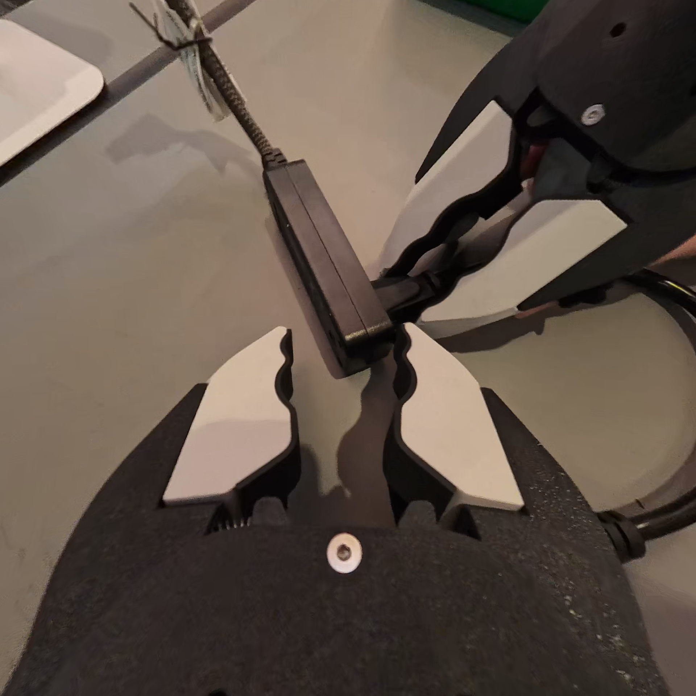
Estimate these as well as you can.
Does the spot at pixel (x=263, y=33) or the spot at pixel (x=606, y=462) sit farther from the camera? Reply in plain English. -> That's the spot at pixel (x=263, y=33).
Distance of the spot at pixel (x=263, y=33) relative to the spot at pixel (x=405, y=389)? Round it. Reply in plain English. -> ~0.34 meters
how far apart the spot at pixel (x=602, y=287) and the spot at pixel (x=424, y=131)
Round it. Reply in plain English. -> Roughly 0.16 meters in a straight line.
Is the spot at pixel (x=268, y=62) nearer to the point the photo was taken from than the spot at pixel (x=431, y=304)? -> Nope.
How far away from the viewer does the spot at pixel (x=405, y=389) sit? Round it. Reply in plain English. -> Somewhere near 0.10 meters.
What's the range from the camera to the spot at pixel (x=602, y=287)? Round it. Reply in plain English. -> 0.16 meters from the camera.
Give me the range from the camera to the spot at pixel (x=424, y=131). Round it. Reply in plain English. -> Maybe 0.22 meters.
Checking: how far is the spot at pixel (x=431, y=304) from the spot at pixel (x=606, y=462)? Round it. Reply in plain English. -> That's roughly 0.11 meters.
